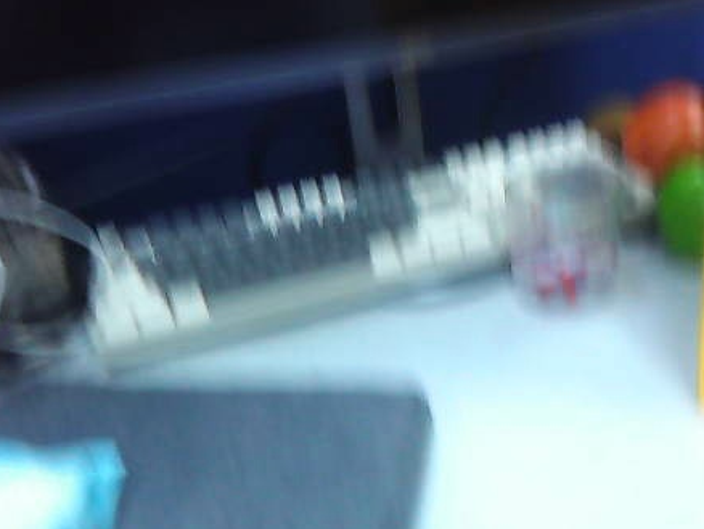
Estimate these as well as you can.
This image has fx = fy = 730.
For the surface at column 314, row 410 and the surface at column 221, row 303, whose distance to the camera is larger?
The surface at column 221, row 303.
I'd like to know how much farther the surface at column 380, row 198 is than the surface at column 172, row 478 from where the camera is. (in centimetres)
23.7 cm.
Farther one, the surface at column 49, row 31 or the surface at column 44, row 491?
The surface at column 49, row 31.
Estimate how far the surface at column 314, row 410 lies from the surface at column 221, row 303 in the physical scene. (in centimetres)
14.5 cm.
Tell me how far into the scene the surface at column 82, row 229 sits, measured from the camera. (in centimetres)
58.7 cm.
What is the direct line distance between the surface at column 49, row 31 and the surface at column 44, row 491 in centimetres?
27.6 cm.
